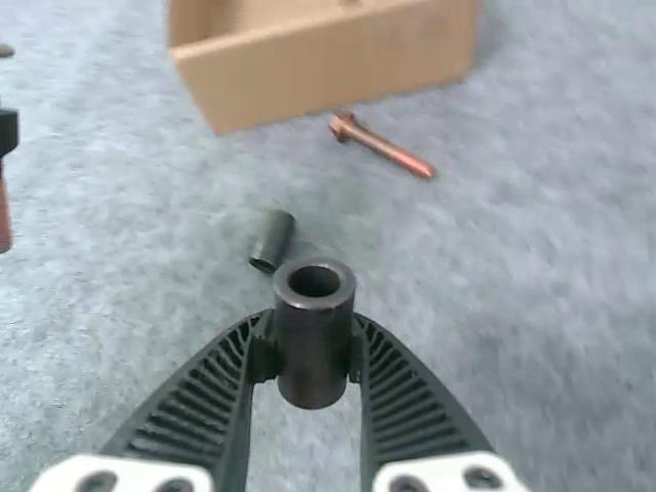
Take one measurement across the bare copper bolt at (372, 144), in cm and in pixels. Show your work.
Physical span: about 7.2 cm
Endpoints: (332, 118), (423, 178)
Apparent span = sqrt((423 - 332)^2 + (178 - 118)^2) = 109 px
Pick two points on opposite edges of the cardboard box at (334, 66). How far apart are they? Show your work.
Physical span: about 18.8 cm
Endpoints: (177, 66), (468, 66)
Apparent span = 468 - 177 = 291 px
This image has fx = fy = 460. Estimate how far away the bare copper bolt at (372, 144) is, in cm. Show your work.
Distance = focal length * physical span / apparent span = 460 * 7.2 / 109 = 30.4 cm
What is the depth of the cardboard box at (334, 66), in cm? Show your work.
Distance = focal length * physical span / apparent span = 460 * 18.8 / 291 = 29.7 cm
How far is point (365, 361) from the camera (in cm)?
10.8
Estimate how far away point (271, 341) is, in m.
0.12
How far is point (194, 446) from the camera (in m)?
0.08
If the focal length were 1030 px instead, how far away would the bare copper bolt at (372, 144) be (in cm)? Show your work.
Distance = focal length * physical span / apparent span = 1030 * 7.2 / 109 = 68.0 cm
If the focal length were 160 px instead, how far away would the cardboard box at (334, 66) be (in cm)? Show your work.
Distance = focal length * physical span / apparent span = 160 * 18.8 / 291 = 10.3 cm
